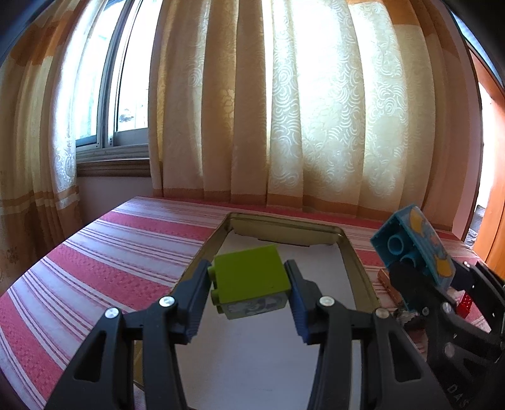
What depth direction, closer to the camera or farther from it, takes the green toy brick at (x=251, y=278) to the red-and-white striped cloth at (x=104, y=262)?
1. closer
2. farther
2.
Is the green toy brick at (x=251, y=278) narrow enough for the fingers, given they open to 0.8 inches?
1. Yes
2. No
2.
Which side of the image would the gold-rimmed tray at (x=357, y=268) move toward on its way to the red-and-white striped cloth at (x=104, y=262), the left or the right?
1. left
2. right
1.
If the robot picked up the gold-rimmed tray at (x=357, y=268), would it need to carry it left or right to reach the green toy brick at (x=251, y=278)?
1. left
2. right
1.
With the camera as the reference point, is the green toy brick at (x=251, y=278) closer or farther than the gold-rimmed tray at (x=357, y=268)?
1. closer
2. farther
1.
